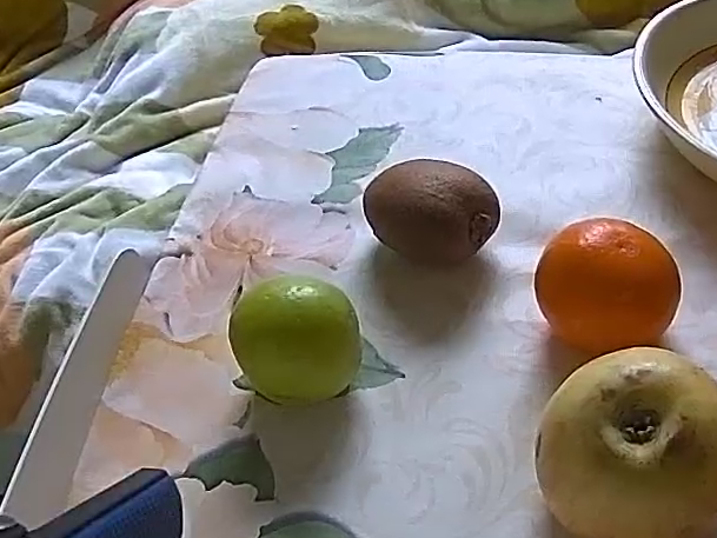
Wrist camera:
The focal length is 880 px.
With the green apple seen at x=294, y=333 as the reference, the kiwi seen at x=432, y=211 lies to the right in the picture.
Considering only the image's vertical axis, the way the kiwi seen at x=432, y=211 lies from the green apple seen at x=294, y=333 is up.
